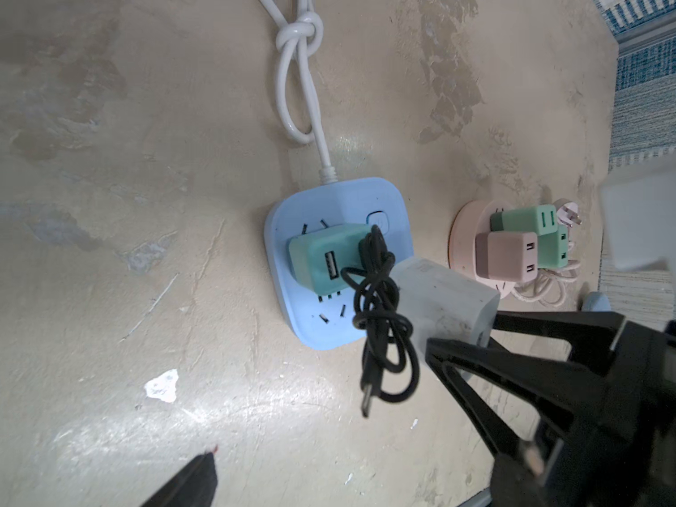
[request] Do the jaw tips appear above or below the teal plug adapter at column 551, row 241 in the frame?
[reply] below
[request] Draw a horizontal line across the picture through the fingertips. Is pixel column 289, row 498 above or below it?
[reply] below
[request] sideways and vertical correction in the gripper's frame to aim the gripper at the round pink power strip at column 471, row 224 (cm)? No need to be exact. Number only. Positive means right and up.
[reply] (+12, -2)
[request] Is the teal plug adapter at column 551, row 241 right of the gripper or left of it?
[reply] right
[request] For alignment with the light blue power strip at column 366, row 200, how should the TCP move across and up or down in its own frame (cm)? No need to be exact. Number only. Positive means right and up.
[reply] (+1, +3)
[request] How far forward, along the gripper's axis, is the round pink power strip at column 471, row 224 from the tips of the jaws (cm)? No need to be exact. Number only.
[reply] 23
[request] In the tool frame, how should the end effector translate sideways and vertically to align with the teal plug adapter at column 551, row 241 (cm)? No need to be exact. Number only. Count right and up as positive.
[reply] (+21, -4)
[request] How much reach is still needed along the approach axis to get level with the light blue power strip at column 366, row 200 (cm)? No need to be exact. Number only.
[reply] 15
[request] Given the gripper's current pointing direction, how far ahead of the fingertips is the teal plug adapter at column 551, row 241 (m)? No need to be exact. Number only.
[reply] 0.23
